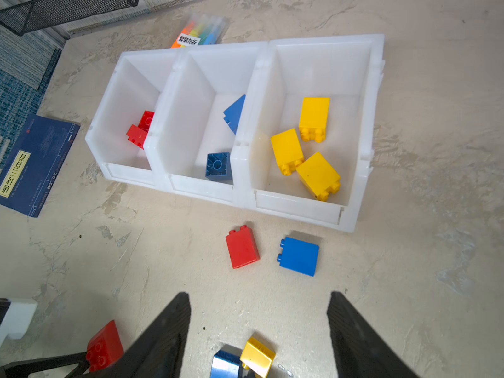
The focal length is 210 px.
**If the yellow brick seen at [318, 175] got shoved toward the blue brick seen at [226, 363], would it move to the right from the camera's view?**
No

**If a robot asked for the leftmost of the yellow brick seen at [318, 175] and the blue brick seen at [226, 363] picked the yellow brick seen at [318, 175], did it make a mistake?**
Yes

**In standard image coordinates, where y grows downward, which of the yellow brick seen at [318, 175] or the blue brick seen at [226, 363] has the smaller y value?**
The yellow brick

